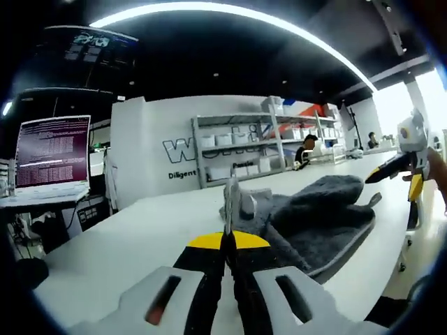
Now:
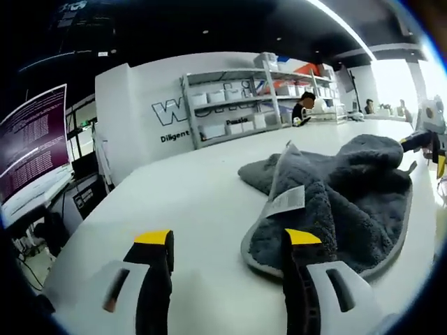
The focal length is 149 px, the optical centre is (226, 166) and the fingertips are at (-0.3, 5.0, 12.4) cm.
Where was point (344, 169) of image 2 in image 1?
[285, 209]
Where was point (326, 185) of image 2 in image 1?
[268, 222]
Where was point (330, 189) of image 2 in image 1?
[269, 225]
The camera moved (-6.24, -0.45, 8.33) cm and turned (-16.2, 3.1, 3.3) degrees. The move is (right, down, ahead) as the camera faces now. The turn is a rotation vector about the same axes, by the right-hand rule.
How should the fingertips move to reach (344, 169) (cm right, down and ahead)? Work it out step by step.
Same point in image 1: (285, 209)
Lens distortion: too large to triangulate
Depth by eye ~ 13.7 cm
Right of the camera ~ 14.2 cm
Down from the camera ~ 0.3 cm
Offset = (right, down, depth) - fingertips = (14.2, 0.3, 13.7) - (-0.3, 5.0, 12.4) = (14.5, -4.7, 1.3) cm
Would the fingertips close on that exact spot? no
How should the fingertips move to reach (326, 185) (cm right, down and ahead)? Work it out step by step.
Same point in image 1: (268, 222)
Lens distortion: too large to triangulate
Depth by eye ~ 14.4 cm
Right of the camera ~ 11.7 cm
Down from the camera ~ 2.2 cm
Offset = (right, down, depth) - fingertips = (11.7, 2.2, 14.4) - (-0.3, 5.0, 12.4) = (12.0, -2.8, 2.0) cm
Would the fingertips close on that exact spot? no
